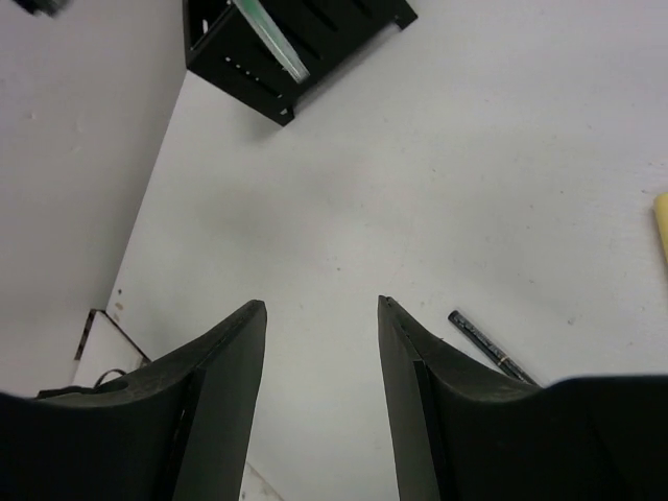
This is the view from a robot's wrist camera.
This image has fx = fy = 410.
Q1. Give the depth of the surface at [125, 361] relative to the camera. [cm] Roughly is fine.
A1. 61

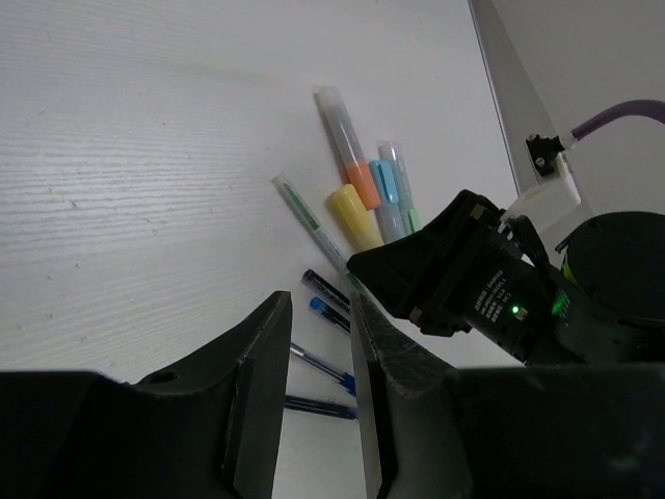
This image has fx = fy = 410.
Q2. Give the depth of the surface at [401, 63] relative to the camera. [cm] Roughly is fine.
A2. 48

